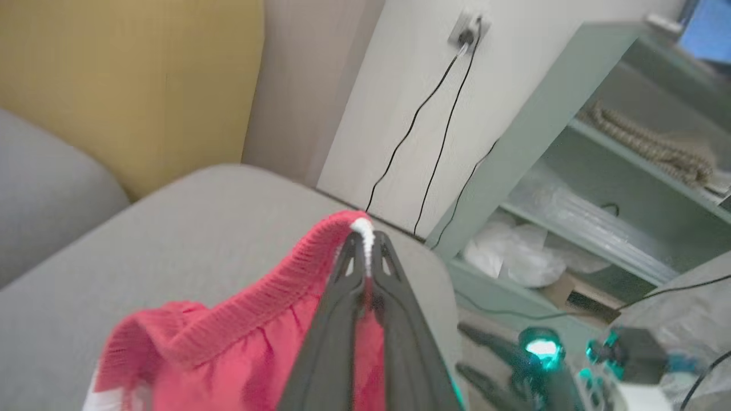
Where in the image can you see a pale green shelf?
(571,171)

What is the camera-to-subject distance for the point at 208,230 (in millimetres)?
432

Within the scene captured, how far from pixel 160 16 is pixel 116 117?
174 millimetres

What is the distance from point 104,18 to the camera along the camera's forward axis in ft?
1.193

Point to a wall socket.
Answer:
(466,35)

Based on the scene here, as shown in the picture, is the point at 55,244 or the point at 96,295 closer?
the point at 96,295

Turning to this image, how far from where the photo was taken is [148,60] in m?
0.424

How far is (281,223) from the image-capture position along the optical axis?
0.510 meters

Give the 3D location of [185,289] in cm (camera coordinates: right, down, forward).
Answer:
(-21.9, 8.8, 33.4)

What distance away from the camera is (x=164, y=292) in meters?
0.322

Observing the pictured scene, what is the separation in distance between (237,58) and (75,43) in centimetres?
29.8

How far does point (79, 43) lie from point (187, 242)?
0.317m

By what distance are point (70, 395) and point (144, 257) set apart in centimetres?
17.6

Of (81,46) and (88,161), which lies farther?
(88,161)

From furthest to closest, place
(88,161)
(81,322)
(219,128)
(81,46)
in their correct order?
(219,128), (88,161), (81,46), (81,322)

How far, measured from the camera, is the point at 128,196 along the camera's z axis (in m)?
0.506

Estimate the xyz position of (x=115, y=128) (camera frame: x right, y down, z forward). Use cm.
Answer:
(-40.5, -14.5, 43.4)

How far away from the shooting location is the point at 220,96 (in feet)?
2.023

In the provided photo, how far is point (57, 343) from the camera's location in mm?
242
